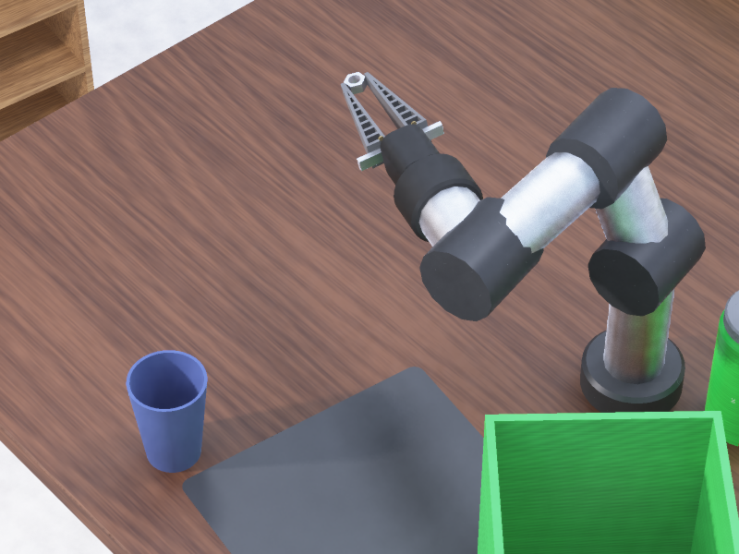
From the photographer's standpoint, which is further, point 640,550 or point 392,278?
point 392,278

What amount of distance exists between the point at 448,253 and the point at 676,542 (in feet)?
1.124

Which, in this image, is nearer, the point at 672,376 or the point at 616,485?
the point at 616,485

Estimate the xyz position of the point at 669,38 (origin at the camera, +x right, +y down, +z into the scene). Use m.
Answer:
(0.340, -0.271, 2.611)

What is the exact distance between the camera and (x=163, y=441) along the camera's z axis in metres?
2.141

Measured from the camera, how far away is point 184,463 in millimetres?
2176

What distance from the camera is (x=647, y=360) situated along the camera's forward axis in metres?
2.189

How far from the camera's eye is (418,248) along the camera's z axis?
2.385 m

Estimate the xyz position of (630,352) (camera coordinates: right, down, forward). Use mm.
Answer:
(247, 71, 2180)

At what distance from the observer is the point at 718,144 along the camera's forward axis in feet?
8.174

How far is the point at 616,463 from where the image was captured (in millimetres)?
1985

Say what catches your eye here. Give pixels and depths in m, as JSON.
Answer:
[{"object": "cup", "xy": [169, 407], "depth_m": 2.195}]

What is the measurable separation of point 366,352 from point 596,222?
0.301 m

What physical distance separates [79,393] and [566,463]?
0.528 metres

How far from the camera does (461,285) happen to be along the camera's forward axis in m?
2.005

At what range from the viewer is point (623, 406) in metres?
2.207

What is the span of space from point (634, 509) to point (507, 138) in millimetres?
591
